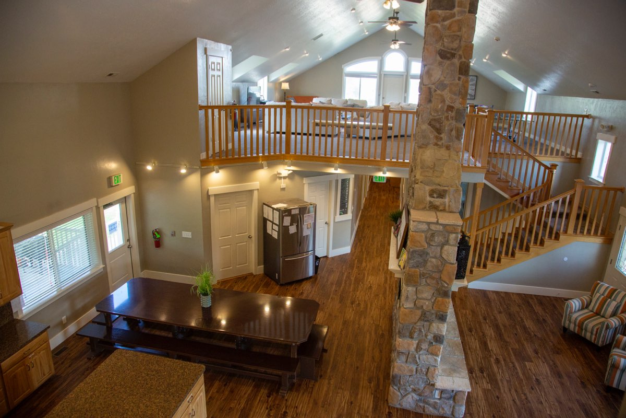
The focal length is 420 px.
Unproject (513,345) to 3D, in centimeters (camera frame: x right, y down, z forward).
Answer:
(313, 213, 652)

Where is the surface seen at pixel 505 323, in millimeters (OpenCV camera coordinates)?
(3284, 1956, 7117)

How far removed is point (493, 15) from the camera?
7234 millimetres

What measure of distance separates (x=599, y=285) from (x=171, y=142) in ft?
24.7

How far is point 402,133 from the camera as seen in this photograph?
33.8 feet

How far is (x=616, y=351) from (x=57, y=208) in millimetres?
7831

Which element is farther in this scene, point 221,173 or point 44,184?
point 221,173

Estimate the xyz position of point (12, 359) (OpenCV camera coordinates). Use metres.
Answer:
(-3.33, 1.67, 4.62)

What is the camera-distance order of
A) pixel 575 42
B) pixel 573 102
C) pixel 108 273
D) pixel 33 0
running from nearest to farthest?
pixel 33 0, pixel 575 42, pixel 108 273, pixel 573 102

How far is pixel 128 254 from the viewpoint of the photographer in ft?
25.2

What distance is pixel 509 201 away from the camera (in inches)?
320

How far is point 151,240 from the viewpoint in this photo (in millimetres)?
8000

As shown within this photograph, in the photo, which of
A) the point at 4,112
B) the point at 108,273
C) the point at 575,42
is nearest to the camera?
the point at 4,112

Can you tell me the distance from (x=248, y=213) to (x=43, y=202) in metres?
3.56

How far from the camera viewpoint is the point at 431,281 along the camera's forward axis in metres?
4.66

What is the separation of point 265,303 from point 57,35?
162 inches

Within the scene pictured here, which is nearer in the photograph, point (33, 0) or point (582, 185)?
point (33, 0)

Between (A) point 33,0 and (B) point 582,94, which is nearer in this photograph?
(A) point 33,0

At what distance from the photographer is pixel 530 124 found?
945cm

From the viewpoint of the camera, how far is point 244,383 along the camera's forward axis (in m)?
5.49

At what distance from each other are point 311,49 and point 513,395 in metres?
9.79

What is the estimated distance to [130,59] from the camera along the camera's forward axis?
626 cm

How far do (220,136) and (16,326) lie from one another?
4.05 metres
